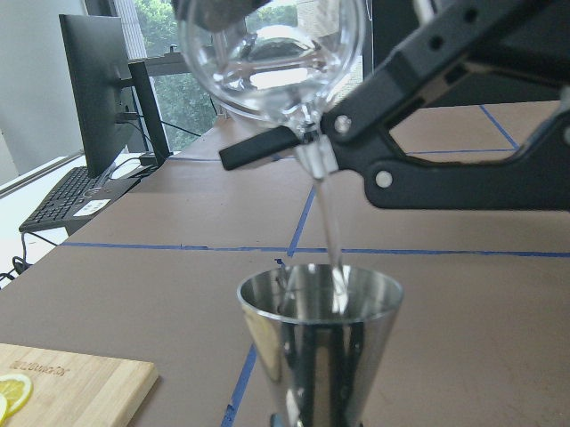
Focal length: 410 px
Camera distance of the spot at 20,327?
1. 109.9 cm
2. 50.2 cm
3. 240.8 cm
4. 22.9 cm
2.
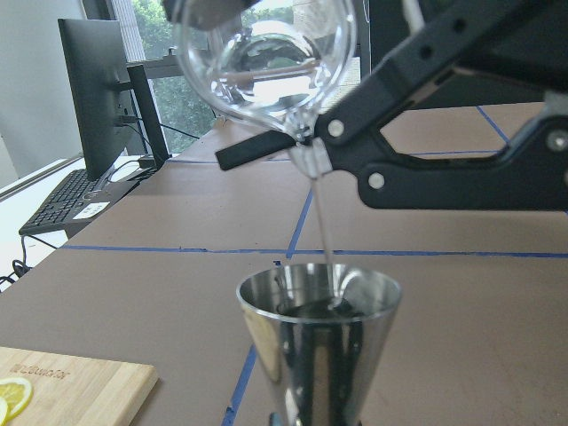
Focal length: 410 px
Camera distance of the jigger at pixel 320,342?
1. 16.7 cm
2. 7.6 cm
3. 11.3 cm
1.
